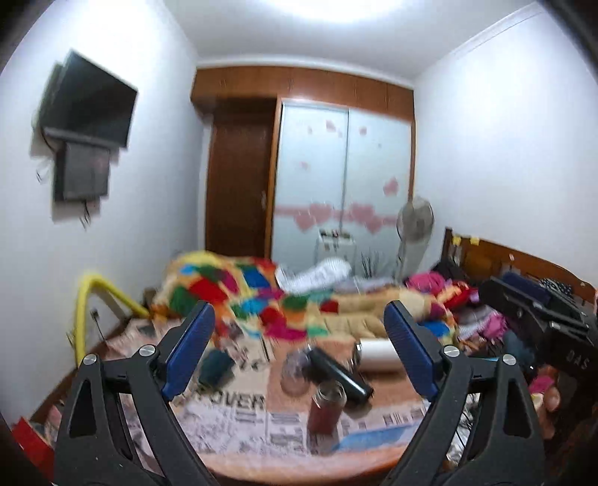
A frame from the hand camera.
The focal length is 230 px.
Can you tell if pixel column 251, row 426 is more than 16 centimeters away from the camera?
Yes
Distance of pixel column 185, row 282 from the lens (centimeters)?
About 90.0 centimeters
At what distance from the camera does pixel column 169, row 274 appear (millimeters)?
About 1027 millimeters
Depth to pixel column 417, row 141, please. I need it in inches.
About 85.4 inches
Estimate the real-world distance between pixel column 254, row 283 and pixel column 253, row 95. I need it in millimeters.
About 1973 millimeters
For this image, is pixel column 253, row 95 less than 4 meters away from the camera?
Yes
